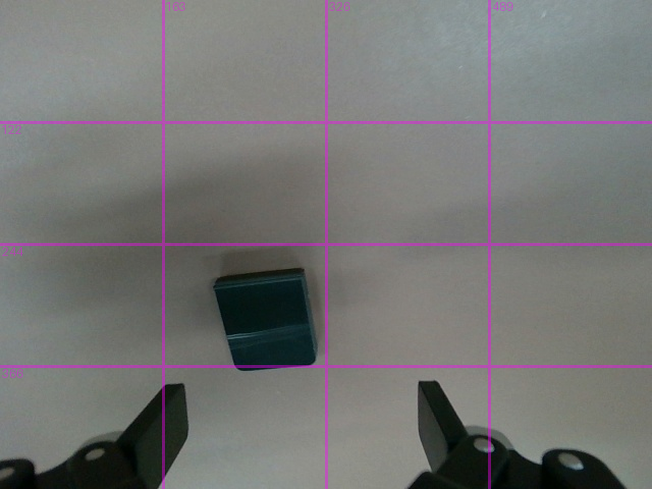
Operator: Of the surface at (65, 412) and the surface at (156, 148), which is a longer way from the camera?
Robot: surface at (65, 412)
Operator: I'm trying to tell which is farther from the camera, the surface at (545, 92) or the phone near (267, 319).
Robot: phone near (267, 319)
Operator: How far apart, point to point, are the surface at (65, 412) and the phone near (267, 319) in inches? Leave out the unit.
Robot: 9.3
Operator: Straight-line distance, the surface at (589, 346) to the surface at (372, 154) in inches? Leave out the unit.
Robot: 9.7
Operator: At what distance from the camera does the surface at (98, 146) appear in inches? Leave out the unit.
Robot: 11.4
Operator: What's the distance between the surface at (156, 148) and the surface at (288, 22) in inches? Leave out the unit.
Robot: 5.1
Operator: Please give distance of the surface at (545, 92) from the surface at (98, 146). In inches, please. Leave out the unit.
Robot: 12.6
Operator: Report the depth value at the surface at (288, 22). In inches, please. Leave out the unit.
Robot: 10.1
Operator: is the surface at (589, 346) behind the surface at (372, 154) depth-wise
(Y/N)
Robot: Y.
